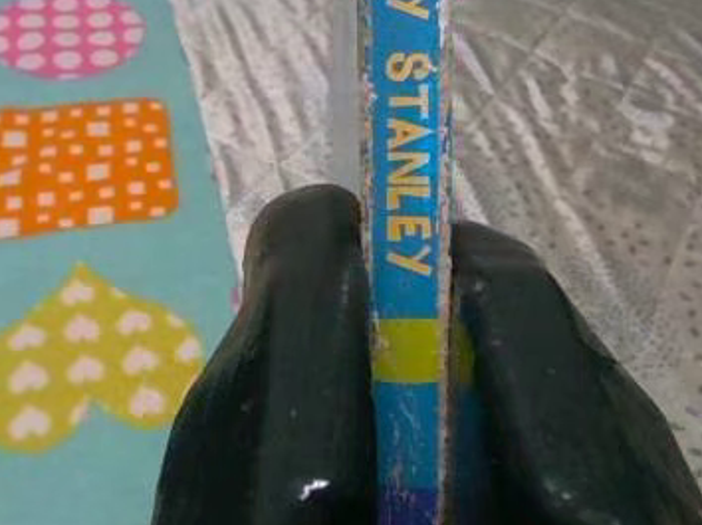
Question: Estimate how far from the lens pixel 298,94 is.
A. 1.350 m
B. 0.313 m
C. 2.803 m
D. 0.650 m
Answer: D. 0.650 m

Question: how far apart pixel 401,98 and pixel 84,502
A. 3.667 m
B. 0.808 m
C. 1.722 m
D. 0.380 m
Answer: D. 0.380 m

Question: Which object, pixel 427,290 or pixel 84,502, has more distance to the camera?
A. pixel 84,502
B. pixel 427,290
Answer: A. pixel 84,502

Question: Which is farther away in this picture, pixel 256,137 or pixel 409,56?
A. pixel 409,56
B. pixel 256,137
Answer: B. pixel 256,137

